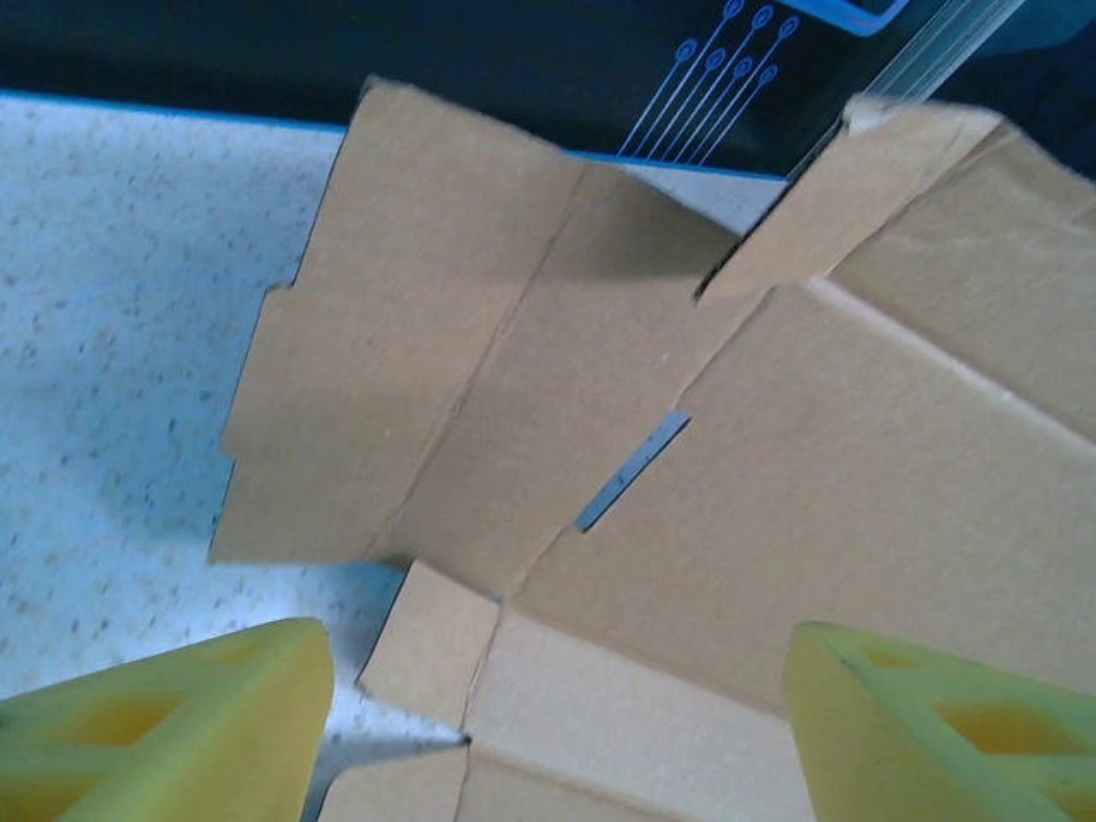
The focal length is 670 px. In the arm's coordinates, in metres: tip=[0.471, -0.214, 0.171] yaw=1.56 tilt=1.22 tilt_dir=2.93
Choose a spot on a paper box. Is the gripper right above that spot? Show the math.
Paper box: at (738, 464)
Going straight down, the gripper lands at: (309, 814)
Gap right in the image ≈ 0.080 m
Gap up in the image ≈ 0.082 m
Image right, in the arm's axes = (cos(yaw), sin(yaw)) = (cos(1.56), sin(1.56)) = (0.011, 1.000)
Image up, in the arm's axes = (-sin(yaw), cos(yaw)) = (-1.000, 0.011)
Move = gap right × image right + gap up × image up = 0.080 × (0.011, 1.000) + 0.082 × (-1.000, 0.011) = (-0.081, 0.081) m
Target = tip + move = (0.471, -0.214) + (-0.081, 0.081) = (0.390, -0.133) m
Length of the move = √((-0.081)² + 0.081²) = 0.115 m
Lined up (within 0.02 m)? 0.115 ≥ 0.02, so no
